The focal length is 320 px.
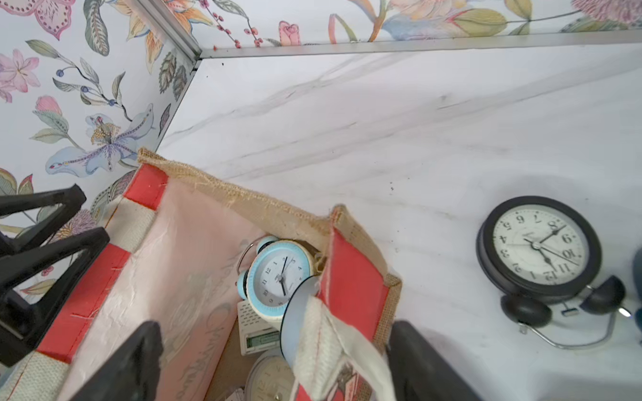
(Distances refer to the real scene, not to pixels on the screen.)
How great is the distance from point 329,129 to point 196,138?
0.263 m

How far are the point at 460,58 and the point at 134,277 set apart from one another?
46.3 cm

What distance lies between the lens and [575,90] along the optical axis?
15.48 inches

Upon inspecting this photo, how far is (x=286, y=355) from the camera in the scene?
0.959 ft

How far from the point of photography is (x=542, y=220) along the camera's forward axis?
32.3 cm

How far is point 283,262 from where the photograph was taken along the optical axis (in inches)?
14.02

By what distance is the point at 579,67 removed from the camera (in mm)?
400

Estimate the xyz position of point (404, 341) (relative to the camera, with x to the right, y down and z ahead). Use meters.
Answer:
(0.021, 0.035, 0.095)

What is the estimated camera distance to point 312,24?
1.734 feet

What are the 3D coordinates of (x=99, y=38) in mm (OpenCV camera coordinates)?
(-421, -286, 524)

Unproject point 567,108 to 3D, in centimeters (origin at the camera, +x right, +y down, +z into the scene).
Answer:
(26.8, -9.8, 39.0)

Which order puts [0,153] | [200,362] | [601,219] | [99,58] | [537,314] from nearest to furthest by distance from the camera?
[537,314] < [601,219] < [200,362] < [0,153] < [99,58]

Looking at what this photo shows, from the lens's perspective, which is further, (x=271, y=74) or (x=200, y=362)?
(x=271, y=74)

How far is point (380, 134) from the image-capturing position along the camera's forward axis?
45.2 cm

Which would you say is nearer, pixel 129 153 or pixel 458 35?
pixel 458 35

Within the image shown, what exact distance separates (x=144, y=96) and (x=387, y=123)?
51.8cm

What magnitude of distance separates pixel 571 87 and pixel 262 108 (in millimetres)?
410

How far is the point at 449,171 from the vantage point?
1.335 feet

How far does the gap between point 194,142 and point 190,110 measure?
83mm

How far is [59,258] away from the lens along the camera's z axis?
0.600 feet

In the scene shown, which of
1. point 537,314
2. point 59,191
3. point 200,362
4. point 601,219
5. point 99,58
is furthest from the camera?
point 99,58

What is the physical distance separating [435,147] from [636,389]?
0.818ft

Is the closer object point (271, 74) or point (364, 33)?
point (364, 33)
